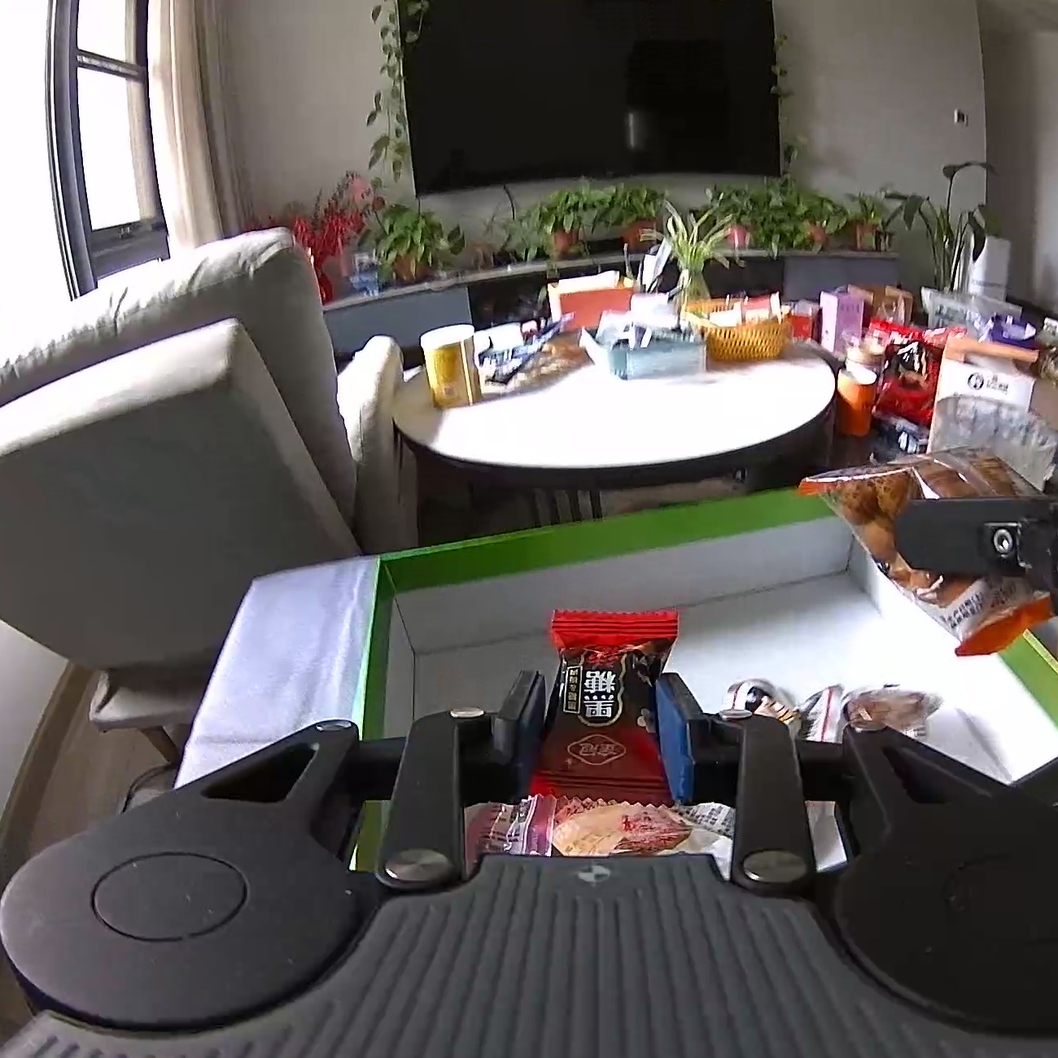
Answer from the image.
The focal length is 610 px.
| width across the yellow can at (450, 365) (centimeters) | 8.1 |
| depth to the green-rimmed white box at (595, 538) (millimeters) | 314 |
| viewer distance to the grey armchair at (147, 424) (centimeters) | 39.4 |
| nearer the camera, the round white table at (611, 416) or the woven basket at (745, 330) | round white table |
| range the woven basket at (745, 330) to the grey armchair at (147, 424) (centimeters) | 90.4 |
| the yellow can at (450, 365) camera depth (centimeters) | 90.3 |
